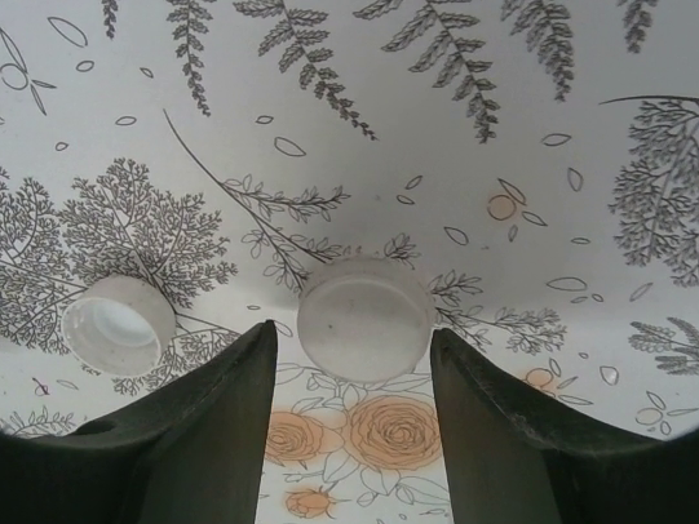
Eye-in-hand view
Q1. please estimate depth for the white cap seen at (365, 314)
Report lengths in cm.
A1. Somewhere near 14.1 cm.

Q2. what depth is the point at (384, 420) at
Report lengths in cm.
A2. Roughly 17.9 cm.

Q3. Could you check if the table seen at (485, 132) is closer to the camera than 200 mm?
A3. Yes

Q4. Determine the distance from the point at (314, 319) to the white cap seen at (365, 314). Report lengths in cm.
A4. Close to 1.4 cm.

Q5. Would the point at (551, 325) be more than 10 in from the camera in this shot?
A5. No

